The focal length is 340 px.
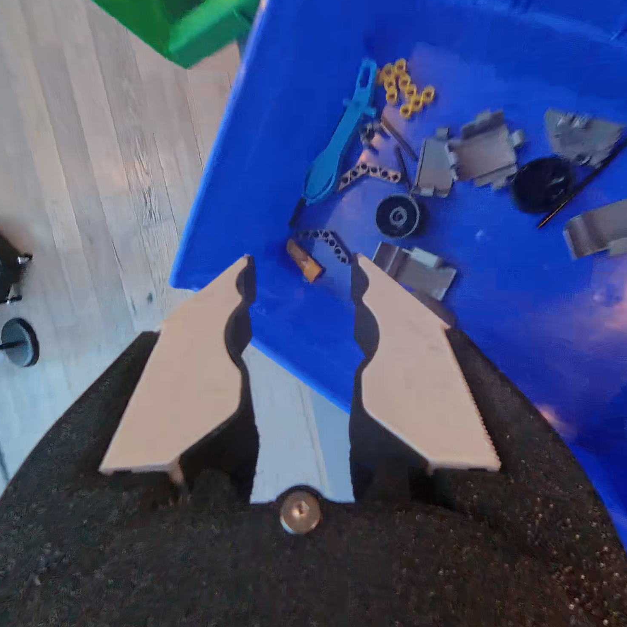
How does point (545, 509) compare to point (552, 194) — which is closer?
point (545, 509)

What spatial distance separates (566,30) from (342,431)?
285mm

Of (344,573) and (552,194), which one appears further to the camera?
(552,194)

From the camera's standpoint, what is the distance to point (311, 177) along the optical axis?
0.810 feet

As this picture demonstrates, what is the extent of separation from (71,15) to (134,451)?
5.883ft

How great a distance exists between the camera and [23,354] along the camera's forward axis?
1613 mm

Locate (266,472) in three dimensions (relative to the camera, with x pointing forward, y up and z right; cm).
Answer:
(124.9, -55.8, -17.0)

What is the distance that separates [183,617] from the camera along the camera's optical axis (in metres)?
0.044

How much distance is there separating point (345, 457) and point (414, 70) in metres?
0.297

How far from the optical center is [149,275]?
4.190 ft

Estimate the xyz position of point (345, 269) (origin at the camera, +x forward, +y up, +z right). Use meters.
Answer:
(0.267, 0.036, 0.025)

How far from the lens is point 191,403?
74 millimetres

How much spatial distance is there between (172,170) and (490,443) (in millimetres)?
1310

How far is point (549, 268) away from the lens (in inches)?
8.51

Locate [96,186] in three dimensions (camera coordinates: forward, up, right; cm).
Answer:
(129.2, 49.7, -84.2)

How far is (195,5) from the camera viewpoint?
10.09 inches

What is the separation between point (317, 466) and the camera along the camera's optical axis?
117.0cm

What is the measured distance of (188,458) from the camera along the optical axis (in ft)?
0.213

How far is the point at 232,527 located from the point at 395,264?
0.698 feet
